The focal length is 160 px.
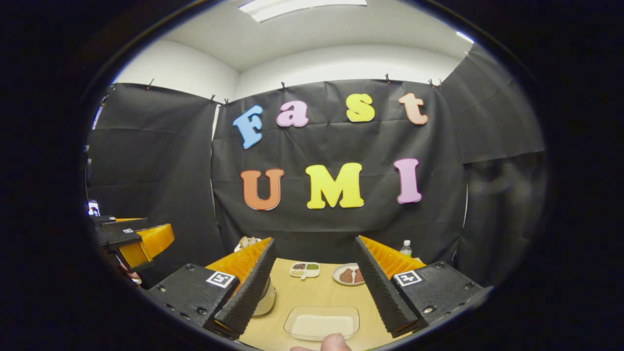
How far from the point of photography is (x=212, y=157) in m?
1.05

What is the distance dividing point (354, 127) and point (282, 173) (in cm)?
59.6

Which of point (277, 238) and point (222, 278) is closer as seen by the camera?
point (222, 278)

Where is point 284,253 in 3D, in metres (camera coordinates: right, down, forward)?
(-0.192, 0.581, 0.955)

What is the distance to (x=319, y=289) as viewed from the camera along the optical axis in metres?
0.55

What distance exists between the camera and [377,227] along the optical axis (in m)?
0.87

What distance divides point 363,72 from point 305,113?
3.301 ft

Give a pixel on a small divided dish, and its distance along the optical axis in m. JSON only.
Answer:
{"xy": [304, 269], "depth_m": 0.725}

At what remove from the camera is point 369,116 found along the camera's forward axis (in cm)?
95.6

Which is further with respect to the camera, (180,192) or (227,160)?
(227,160)

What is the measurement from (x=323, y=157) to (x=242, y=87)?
5.971 feet

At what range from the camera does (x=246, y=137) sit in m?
1.04

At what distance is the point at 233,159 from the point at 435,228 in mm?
1540

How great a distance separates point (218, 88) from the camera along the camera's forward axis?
4.645 feet

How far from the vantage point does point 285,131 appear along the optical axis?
3.428 ft

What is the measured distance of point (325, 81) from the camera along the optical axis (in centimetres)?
101.9

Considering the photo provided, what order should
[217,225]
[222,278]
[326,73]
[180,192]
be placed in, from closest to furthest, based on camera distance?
[222,278]
[180,192]
[217,225]
[326,73]

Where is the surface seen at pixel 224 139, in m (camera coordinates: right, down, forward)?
(-0.695, -0.356, 1.073)

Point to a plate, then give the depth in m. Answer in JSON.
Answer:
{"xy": [336, 277], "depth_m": 0.628}
